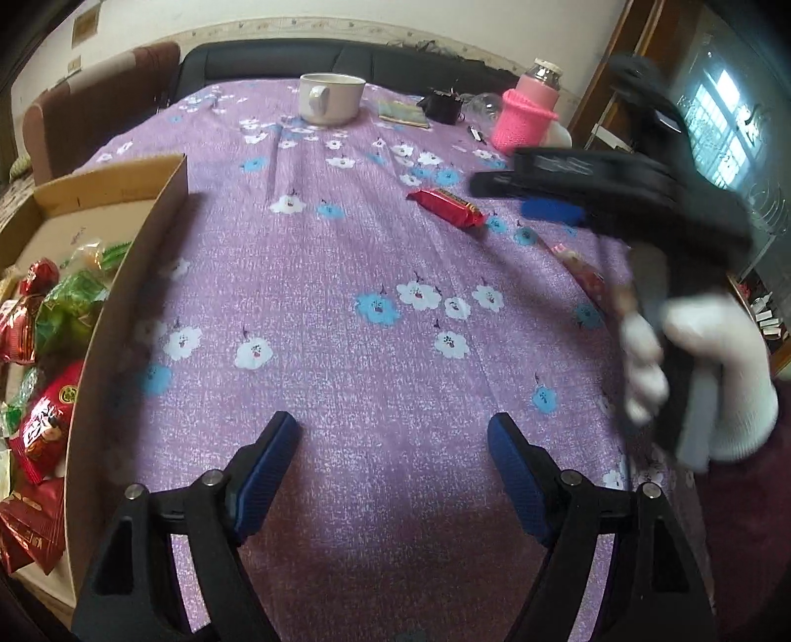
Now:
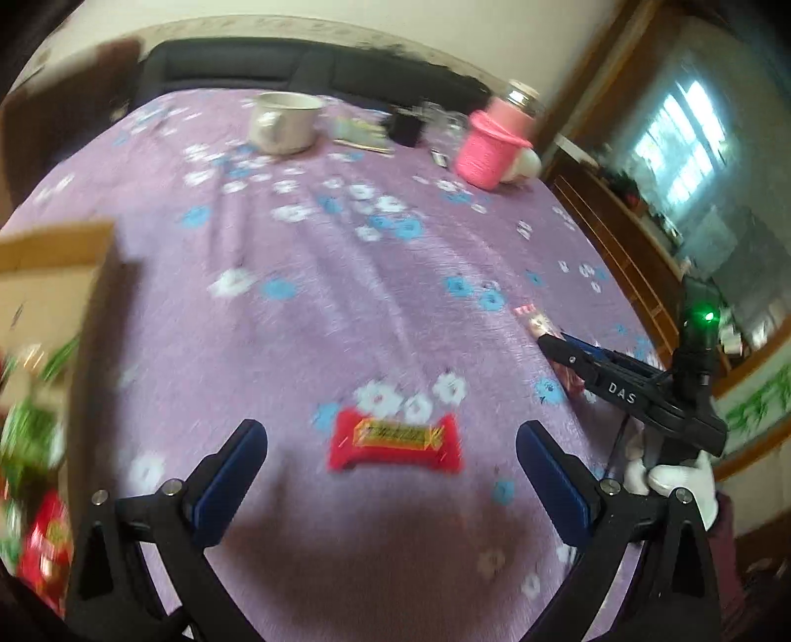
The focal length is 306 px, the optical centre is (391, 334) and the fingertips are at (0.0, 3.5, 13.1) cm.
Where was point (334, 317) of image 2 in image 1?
[378, 233]
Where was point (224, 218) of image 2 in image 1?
[280, 164]
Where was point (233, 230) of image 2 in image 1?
[288, 172]
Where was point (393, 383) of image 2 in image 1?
[433, 285]
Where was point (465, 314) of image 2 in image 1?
[502, 246]
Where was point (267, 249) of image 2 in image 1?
[319, 185]
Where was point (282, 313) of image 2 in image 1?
[330, 228]
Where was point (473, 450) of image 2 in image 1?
[514, 353]
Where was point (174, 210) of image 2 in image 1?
[232, 162]
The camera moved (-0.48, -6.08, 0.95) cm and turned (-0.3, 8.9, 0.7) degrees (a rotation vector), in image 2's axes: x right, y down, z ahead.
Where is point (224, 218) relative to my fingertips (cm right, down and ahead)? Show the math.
In image 1: (280, 164)
Lens distortion: too large to triangulate
Estimated depth ≈ 20.3 cm
Right of the camera ≈ -13.3 cm
Down from the camera ≈ -9.2 cm
Offset = (right, down, depth) - fingertips = (-13.3, -9.2, 20.3) - (0.0, 3.5, 13.1) = (-13.3, -12.7, 7.2) cm
If I closed now, would that point be between the fingertips? no
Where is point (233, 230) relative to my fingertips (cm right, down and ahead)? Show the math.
In image 1: (288, 172)
Lens distortion: too large to triangulate
Estimated depth ≈ 19.9 cm
Right of the camera ≈ -12.0 cm
Down from the camera ≈ -7.8 cm
Offset = (right, down, depth) - fingertips = (-12.0, -7.8, 19.9) - (0.0, 3.5, 13.1) = (-12.0, -11.3, 6.8) cm
If I closed now, would that point be between the fingertips? no
